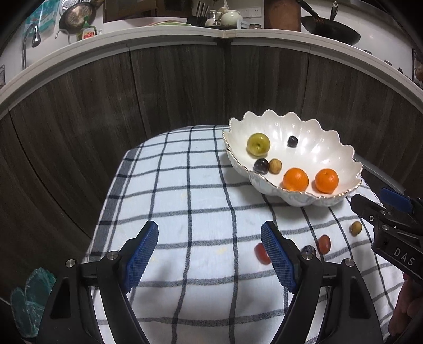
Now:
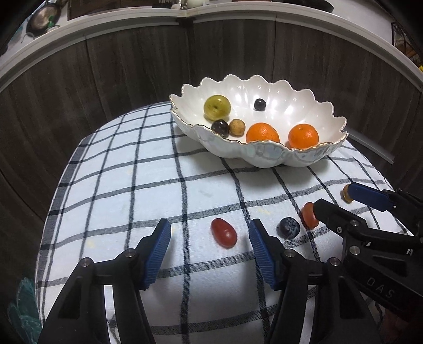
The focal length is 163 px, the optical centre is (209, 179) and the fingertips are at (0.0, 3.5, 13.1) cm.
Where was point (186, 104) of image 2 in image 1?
[233, 139]
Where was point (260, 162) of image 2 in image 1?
[293, 202]
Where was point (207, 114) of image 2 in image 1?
[250, 149]
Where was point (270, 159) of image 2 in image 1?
[301, 202]
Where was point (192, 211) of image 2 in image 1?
[240, 235]
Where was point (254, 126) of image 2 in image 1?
[290, 170]
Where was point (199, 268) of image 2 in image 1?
[245, 278]
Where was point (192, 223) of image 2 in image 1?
[240, 245]
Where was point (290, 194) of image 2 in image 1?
[311, 227]
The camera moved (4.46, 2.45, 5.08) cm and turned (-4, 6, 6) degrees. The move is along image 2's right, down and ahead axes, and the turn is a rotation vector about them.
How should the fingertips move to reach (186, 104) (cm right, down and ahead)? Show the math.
Match in image 1: (233, 139)
Lens distortion: too large to triangulate
Estimated depth ≈ 25.1 cm
Right of the camera ≈ -3.9 cm
Down from the camera ≈ -12.6 cm
From the fingertips = (right, down, depth) - fingertips = (-3.9, -12.6, 25.1) - (0.0, 3.5, 13.1) = (-3.9, -16.1, 12.0) cm
Would closing now pinch that exact spot? no
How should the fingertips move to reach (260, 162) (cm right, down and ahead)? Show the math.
Match in image 1: (293, 202)
Lens distortion: too large to triangulate
Estimated depth ≈ 15.9 cm
Right of the camera ≈ 5.2 cm
Down from the camera ≈ -1.8 cm
From the fingertips = (right, down, depth) - fingertips = (5.2, -1.8, 15.9) - (0.0, 3.5, 13.1) = (5.2, -5.3, 2.8) cm
Would closing now pinch that exact spot? no
